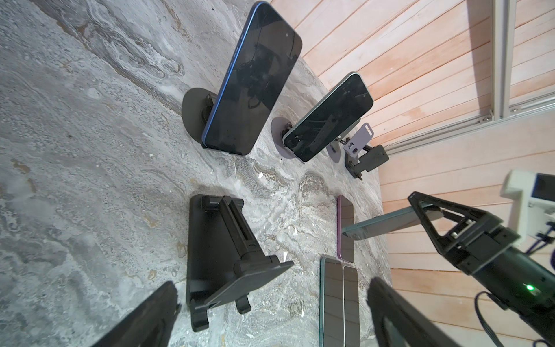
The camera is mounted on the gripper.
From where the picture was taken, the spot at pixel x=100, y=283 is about 16.0 cm away.
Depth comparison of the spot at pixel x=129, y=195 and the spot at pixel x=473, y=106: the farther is the spot at pixel x=473, y=106.
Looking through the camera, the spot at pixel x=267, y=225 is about 30.1 cm away.
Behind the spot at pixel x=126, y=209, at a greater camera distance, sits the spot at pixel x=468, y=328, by 34.7 cm.
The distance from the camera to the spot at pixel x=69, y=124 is 16.8 cm.
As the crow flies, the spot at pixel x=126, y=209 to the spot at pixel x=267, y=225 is 18.0 cm.
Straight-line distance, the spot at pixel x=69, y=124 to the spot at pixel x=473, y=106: 94.6 cm.
